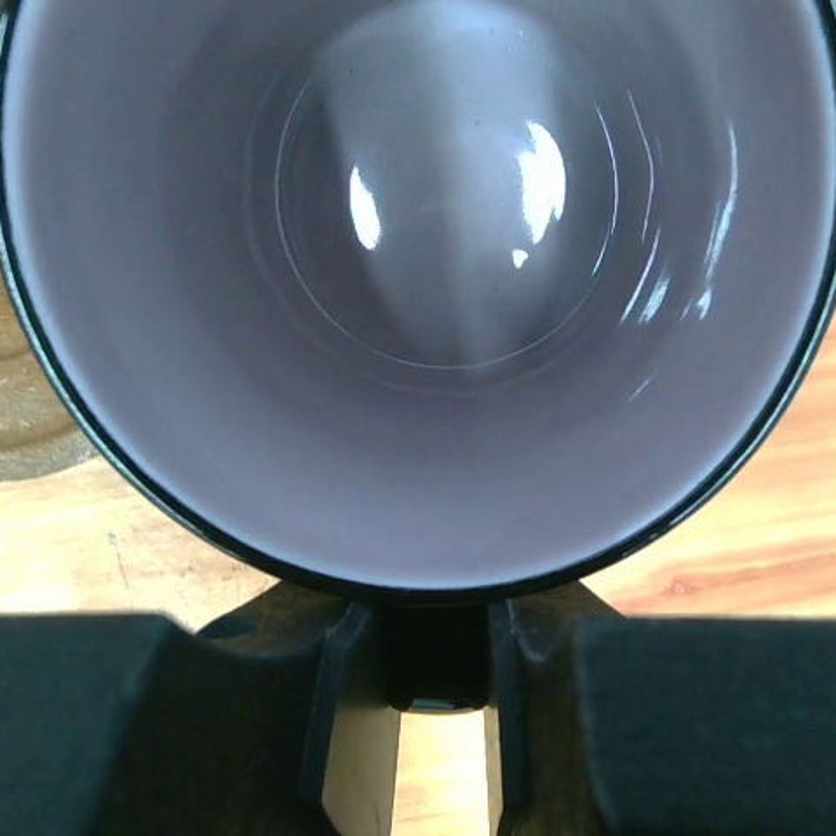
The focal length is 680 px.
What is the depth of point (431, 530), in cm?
8.4
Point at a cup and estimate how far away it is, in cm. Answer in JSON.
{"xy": [429, 295], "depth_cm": 13.4}
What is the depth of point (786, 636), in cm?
3.3
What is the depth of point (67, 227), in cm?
7.4
